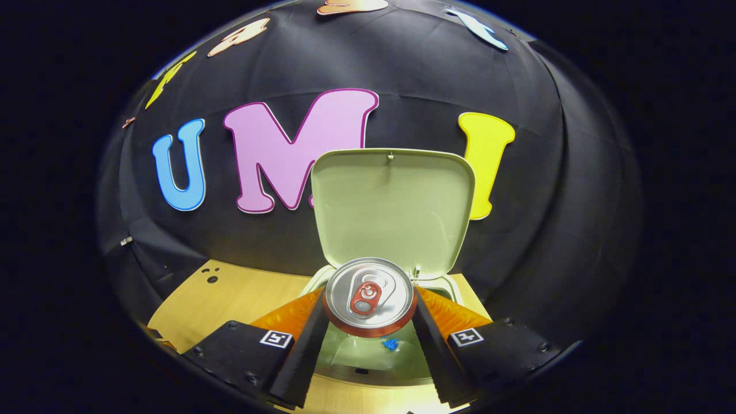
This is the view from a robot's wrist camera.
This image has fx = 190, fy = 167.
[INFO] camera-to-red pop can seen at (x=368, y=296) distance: 9.8 cm
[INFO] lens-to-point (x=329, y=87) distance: 27.5 cm
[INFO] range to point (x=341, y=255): 24.9 cm
